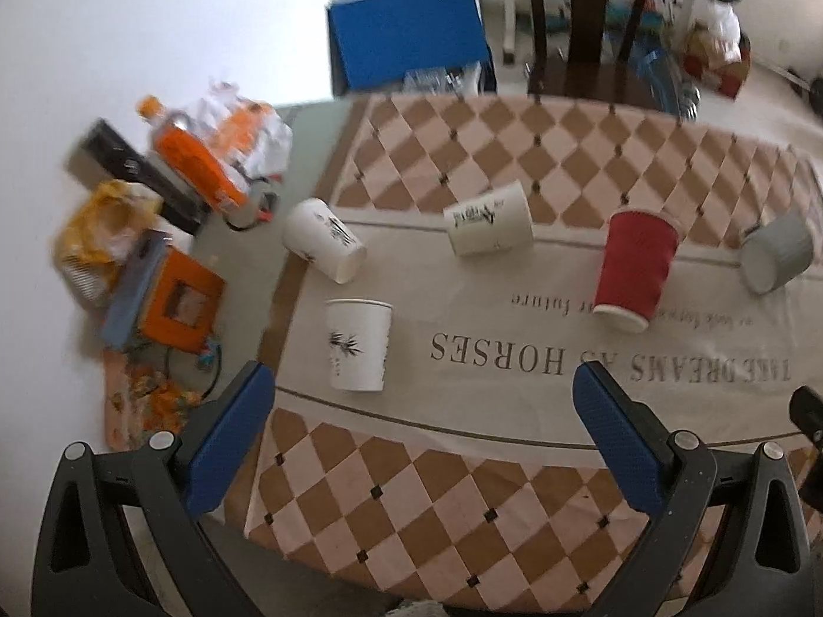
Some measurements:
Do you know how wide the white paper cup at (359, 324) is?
approximately 58 millimeters

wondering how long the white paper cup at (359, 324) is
approximately 89 millimeters

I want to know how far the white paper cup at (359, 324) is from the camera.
approximately 337 millimeters

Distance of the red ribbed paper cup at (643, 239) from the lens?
approximately 310 millimeters

